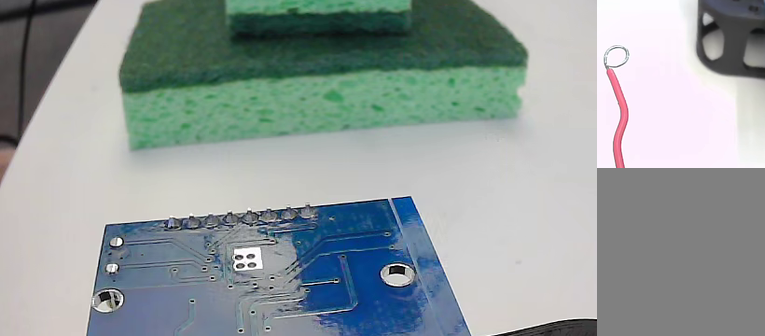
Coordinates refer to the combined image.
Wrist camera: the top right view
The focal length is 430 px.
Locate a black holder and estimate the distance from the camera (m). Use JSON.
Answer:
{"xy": [730, 27], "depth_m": 0.299}

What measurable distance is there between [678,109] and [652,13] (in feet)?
0.348

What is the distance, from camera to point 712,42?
1.161 ft

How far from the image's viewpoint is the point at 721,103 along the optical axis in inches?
12.50

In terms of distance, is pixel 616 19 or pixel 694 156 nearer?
pixel 694 156

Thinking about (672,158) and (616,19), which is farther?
(616,19)

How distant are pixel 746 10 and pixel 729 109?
0.075m

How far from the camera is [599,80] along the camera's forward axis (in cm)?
33.1

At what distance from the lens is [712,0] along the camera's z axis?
301 mm

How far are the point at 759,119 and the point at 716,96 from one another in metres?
0.037

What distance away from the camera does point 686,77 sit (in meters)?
0.332

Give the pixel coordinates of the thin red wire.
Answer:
(621,136)

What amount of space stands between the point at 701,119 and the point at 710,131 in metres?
0.012

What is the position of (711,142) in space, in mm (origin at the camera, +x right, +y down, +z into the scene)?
(22, 41, 297)

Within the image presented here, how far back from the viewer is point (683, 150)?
11.56 inches

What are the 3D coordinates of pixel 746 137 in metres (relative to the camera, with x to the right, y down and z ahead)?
(0.047, 0.038, 0.299)

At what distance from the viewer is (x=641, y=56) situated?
13.59 inches

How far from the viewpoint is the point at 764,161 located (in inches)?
11.32
